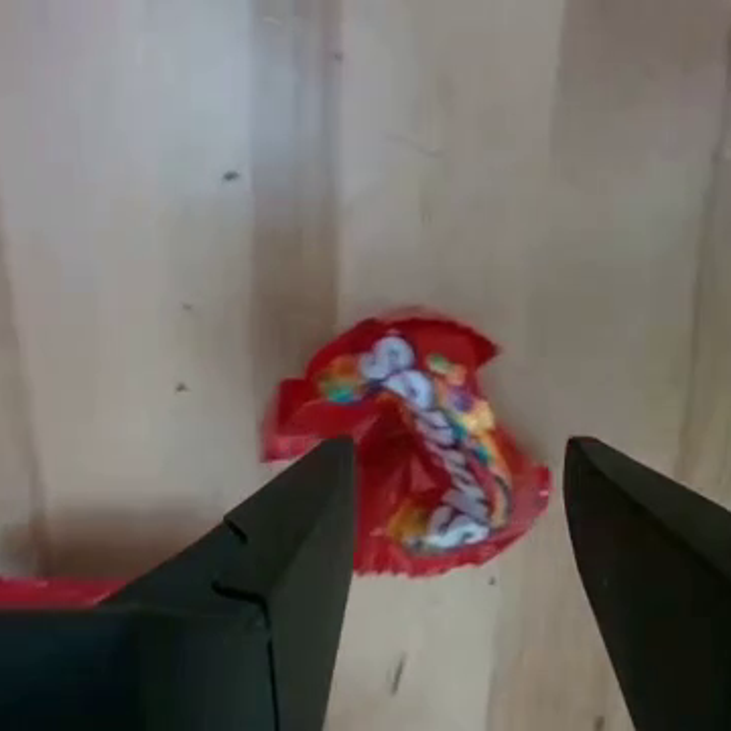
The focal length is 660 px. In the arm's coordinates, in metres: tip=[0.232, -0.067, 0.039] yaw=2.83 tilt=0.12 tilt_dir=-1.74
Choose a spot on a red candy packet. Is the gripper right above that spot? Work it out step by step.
Red candy packet: at (388, 392)
Where the gripper would land: (470, 429)
Gap right in the picture: about -0.016 m
Gap up in the picture: about 0.007 m
Picture right, in the arm's axes = (cos(yaw), sin(yaw)) = (cos(2.83), sin(2.83)) = (-0.952, 0.307)
Picture up, in the arm's axes = (-sin(yaw), cos(yaw)) = (-0.307, -0.952)
Move = gap right * picture right + gap up * picture up = -0.016 * (-0.952, 0.307) + 0.007 * (-0.307, -0.952) = (0.013, -0.012) m
New position = tip + move = (0.232, -0.067) + (0.013, -0.012) = (0.245, -0.079) m
Length of the move = sqrt(0.013^2 + (-0.012)^2) = 0.018 m
Lined up (within 0.02 m)? 0.018 < 0.02, so yes
